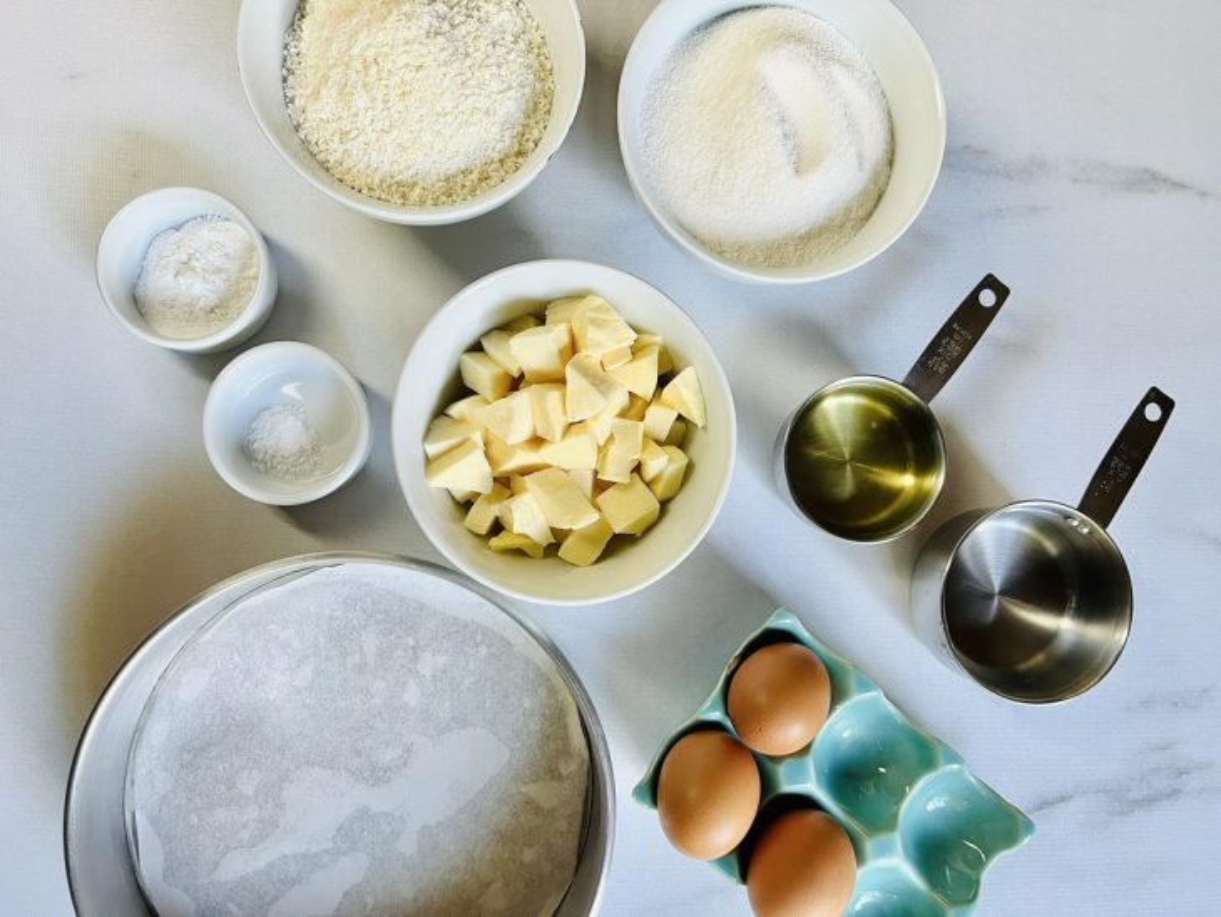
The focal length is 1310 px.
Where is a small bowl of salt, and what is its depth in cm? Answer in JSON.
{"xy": [186, 271], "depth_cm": 58.4}
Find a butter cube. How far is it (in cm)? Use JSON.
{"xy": [561, 499], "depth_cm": 54.4}
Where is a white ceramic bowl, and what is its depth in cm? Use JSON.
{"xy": [444, 389], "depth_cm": 57.3}
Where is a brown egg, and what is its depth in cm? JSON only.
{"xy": [708, 794], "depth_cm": 55.4}
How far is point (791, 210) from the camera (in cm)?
59.2
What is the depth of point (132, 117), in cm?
62.1
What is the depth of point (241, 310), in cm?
58.5
